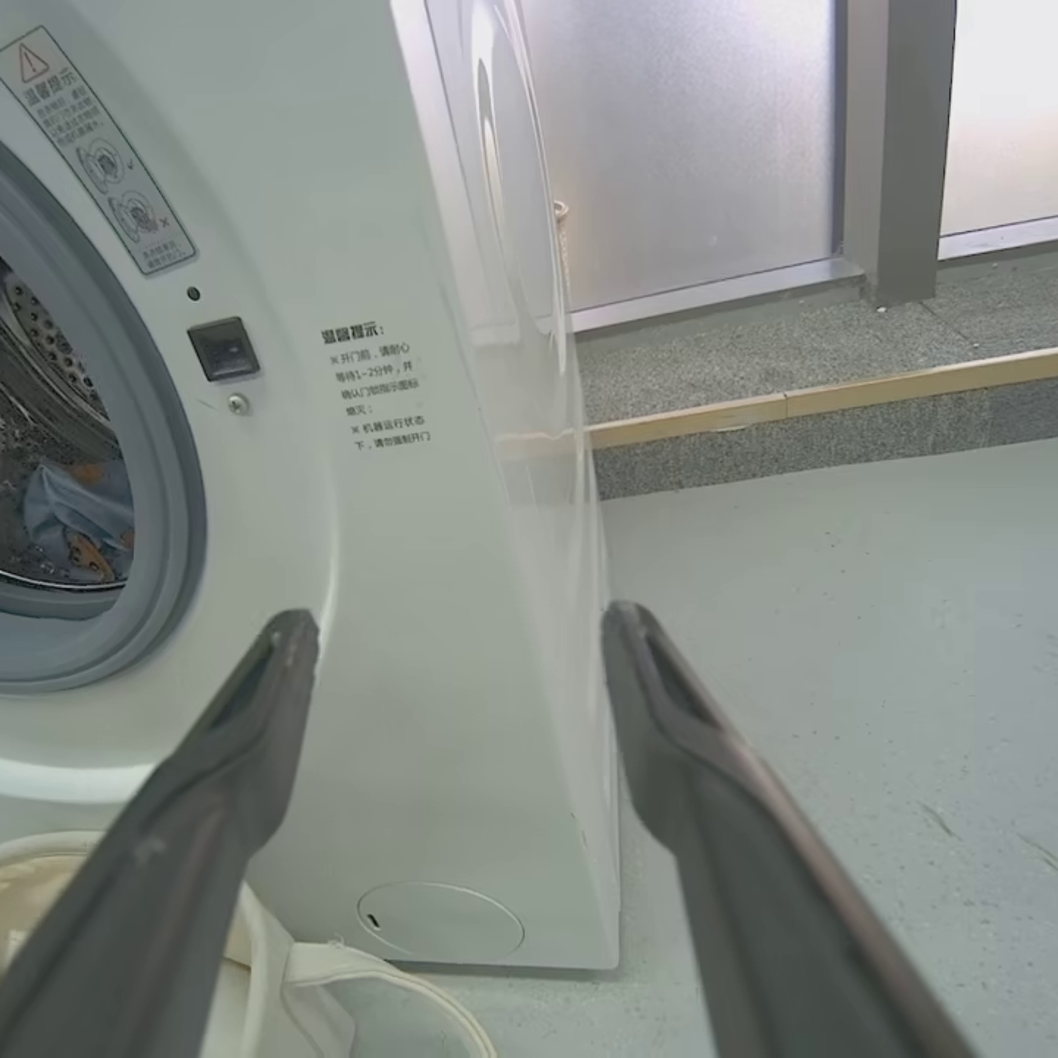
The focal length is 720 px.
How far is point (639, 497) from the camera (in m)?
1.018
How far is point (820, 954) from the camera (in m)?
0.056
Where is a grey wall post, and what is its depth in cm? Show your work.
Pixel: (897, 127)
Edge pixels: (844, 152), (945, 152)
Span in pixels = 945 - 844 = 101 px
True span ≈ 13.9 cm
Depth = focal length · true span / span in pixels = 720 · 13.9 / 101 = 99.1 cm
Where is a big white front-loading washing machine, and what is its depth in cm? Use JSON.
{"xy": [224, 210], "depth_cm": 23.6}
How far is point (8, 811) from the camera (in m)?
0.474
